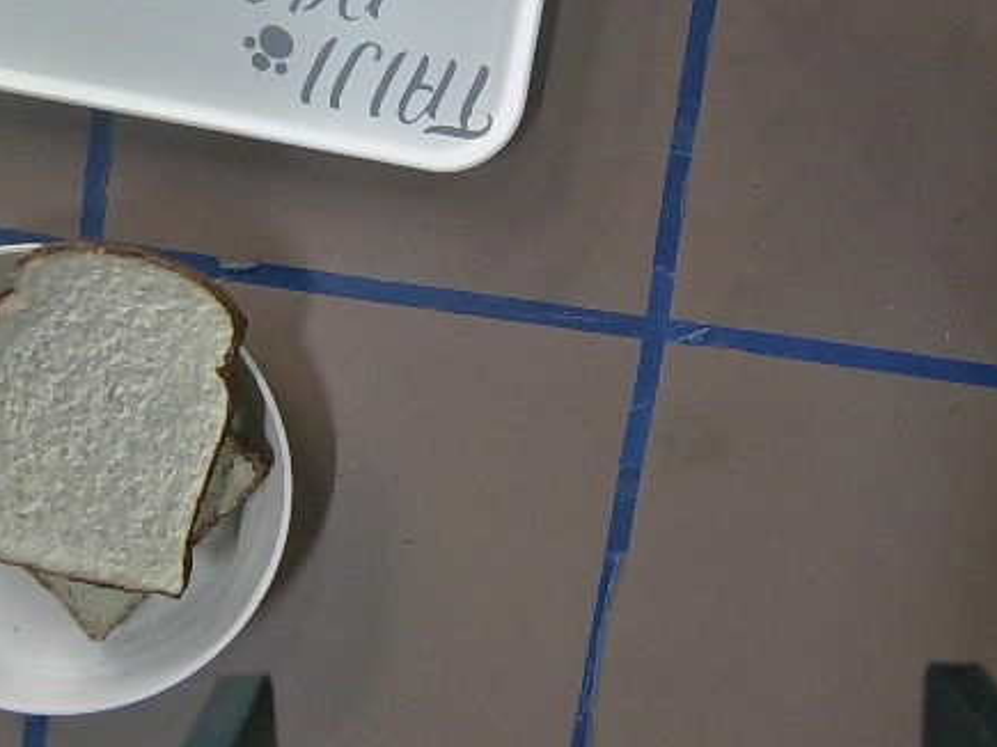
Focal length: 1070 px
How far is it, along the gripper's heading, from the fingertips to the bread at (83, 425)?
Answer:
260 mm
In image terms, is the bread at (83, 425) left of the end effector? Reply YES or NO.
Answer:
YES
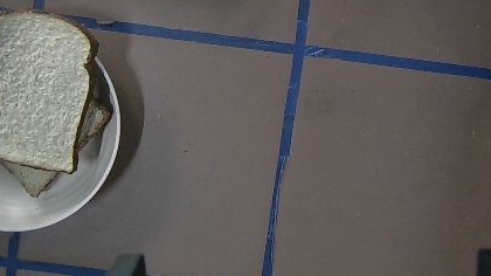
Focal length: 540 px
How far is it, along the gripper's heading, from the fingertips to the bread at (22, 103)?
Answer:
307 mm
In image terms, is the bread at (22, 103) left of the end effector? Reply YES or NO.
Answer:
YES
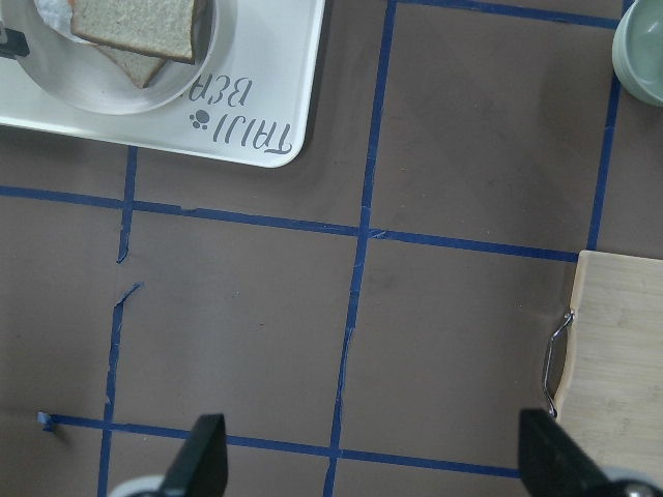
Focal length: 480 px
How far is it, along the gripper's heading, from the fingertips to the bread at (155, 28)?
Answer:
305 mm
In image terms, is the bread at (155, 28) left of the end effector? Reply YES or NO.
Answer:
YES
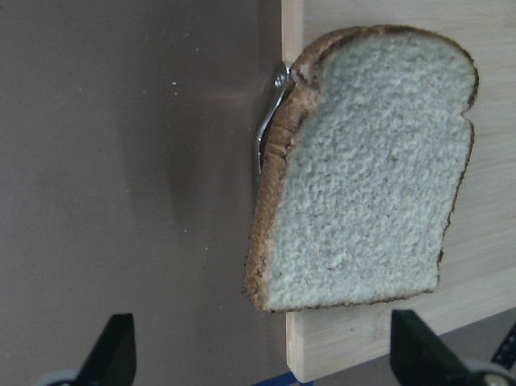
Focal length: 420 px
How far is it, along the gripper's heading, from the fingertips to the bread at (369, 139)?
Answer:
36 mm
In image terms, is the bread at (369, 139) left of the end effector? Reply YES or NO.
Answer:
NO
